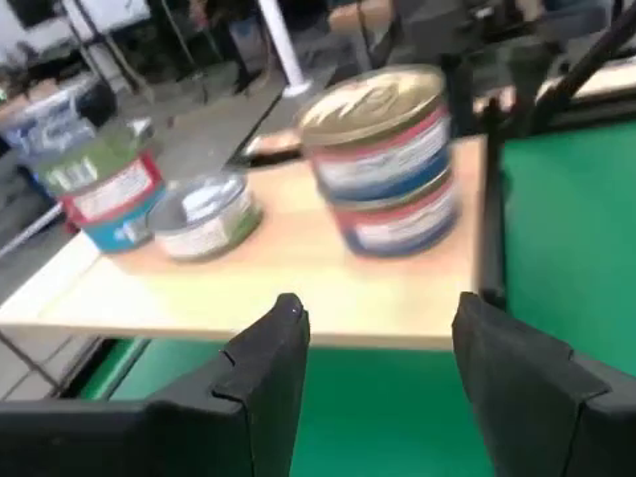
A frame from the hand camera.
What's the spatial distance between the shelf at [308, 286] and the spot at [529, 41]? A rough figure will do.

10 inches

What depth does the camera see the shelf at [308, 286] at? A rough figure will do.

11 inches

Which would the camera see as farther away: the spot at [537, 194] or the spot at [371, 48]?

the spot at [371, 48]

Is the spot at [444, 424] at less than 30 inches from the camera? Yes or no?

yes

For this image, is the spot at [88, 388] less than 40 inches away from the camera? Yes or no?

yes

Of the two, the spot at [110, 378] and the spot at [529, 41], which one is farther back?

the spot at [110, 378]

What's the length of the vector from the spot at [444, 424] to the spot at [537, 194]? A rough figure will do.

12 inches

